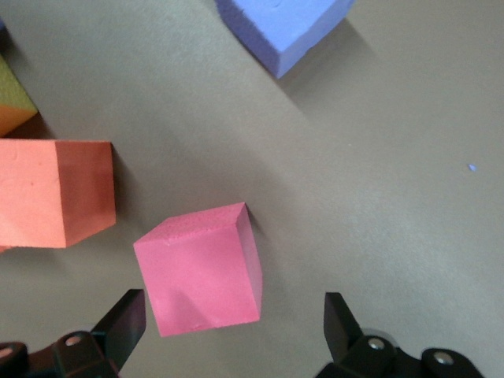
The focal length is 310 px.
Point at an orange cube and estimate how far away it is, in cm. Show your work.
Position in the image: (57, 183)
Edge pixels: (57, 140), (57, 247)
Size in the image = 247 - 140 = 107 px
Physical size ≈ 6.0 cm
Depth = focal length · physical size / size in the image = 310 · 6.0 / 107 = 17.4 cm
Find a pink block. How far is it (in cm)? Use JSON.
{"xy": [198, 259], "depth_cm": 16.0}
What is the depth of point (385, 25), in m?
0.20
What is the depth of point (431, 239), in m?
0.22
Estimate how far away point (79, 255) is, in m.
0.24
